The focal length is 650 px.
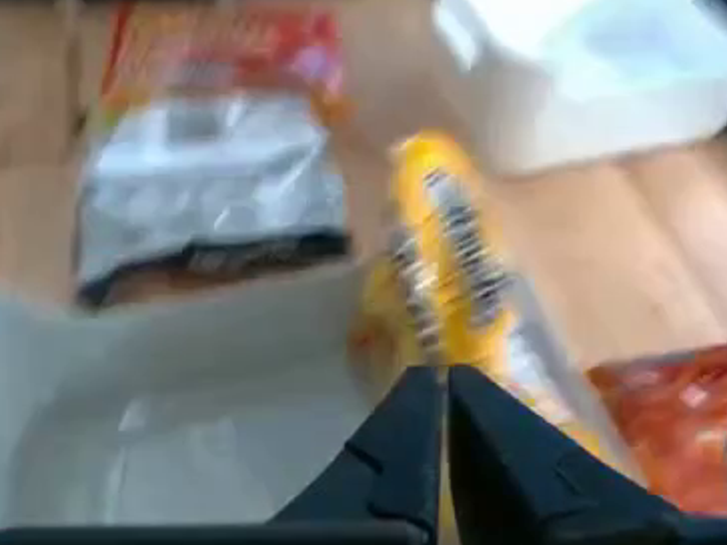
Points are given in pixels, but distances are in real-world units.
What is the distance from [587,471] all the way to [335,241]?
24.6cm

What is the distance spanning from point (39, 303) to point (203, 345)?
0.271ft

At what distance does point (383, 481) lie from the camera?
0.213ft

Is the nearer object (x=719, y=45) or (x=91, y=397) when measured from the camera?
(x=91, y=397)

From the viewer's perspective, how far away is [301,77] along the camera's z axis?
0.364 meters

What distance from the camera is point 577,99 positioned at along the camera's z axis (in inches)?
13.30

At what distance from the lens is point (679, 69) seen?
1.430ft

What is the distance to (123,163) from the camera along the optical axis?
0.312 m

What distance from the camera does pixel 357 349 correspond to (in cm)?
28.4

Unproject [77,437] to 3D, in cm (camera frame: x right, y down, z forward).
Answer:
(-11.4, 6.6, 26.1)

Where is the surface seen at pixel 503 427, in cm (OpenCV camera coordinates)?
(1.7, 1.9, 7.7)

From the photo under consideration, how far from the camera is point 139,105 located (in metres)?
0.342

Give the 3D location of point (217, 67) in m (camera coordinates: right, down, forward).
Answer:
(-0.079, -0.112, 0.357)

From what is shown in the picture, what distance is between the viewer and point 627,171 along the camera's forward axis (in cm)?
38.4

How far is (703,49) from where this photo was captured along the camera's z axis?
0.416 meters

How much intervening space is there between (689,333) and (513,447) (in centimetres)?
27.8

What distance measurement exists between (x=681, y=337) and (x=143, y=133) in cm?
28.3

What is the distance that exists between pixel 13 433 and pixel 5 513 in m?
0.032

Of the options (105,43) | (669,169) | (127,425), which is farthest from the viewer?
(105,43)

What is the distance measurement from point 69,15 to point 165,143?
0.195 metres

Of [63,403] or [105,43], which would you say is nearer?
[63,403]

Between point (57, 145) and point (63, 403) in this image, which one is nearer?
point (63, 403)

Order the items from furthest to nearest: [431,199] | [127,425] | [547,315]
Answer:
[547,315], [127,425], [431,199]
